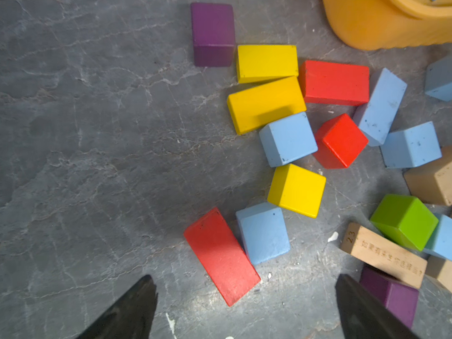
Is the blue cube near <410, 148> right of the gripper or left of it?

right

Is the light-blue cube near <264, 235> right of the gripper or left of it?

right

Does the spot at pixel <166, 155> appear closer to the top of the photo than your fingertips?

yes

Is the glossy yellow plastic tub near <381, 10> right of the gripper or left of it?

right

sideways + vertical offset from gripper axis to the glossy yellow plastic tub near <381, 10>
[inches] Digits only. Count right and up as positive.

(3.7, 4.3)

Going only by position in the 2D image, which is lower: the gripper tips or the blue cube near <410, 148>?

the gripper tips

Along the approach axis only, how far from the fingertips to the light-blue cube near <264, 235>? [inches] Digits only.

1.7

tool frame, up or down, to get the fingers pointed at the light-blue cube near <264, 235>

down

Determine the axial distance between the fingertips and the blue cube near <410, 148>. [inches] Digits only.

3.7

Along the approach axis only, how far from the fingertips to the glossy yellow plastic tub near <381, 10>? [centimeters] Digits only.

10.9

